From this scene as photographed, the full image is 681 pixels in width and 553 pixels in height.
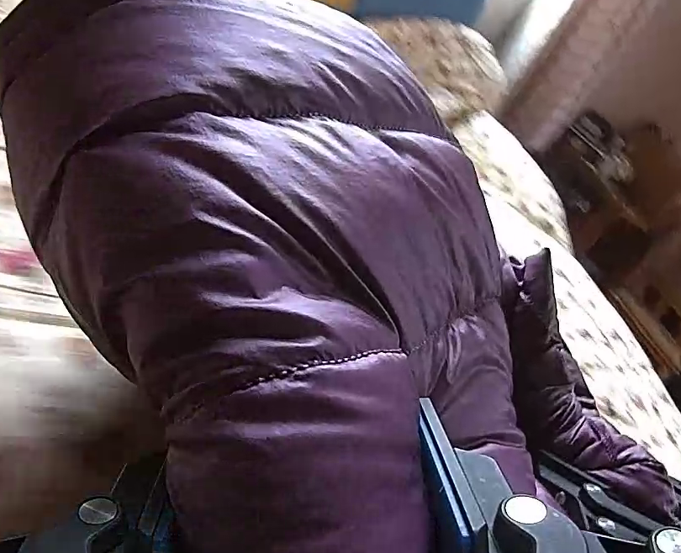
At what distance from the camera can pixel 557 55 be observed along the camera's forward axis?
1.391 m

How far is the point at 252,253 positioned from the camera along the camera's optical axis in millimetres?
91

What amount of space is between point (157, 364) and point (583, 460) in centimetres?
19.4

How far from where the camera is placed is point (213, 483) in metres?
0.076

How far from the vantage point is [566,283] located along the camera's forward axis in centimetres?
65.8

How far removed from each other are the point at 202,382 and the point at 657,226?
2117 millimetres

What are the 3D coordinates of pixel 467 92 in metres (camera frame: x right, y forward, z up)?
(0.310, 1.171, 0.441)

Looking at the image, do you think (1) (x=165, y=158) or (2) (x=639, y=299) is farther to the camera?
(2) (x=639, y=299)

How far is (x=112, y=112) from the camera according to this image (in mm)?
91

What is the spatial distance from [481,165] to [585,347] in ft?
2.126

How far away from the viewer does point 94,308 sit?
0.093 metres

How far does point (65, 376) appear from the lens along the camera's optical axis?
0.203m

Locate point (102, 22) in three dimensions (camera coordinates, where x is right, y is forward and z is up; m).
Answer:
(-0.055, 0.103, 0.061)

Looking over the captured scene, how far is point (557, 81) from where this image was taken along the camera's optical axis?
4.673 ft

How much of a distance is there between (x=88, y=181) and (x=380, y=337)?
65mm

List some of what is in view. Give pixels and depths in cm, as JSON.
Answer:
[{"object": "folded purple puffer jacket", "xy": [245, 193], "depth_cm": 9.5}]

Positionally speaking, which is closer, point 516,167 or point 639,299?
point 516,167
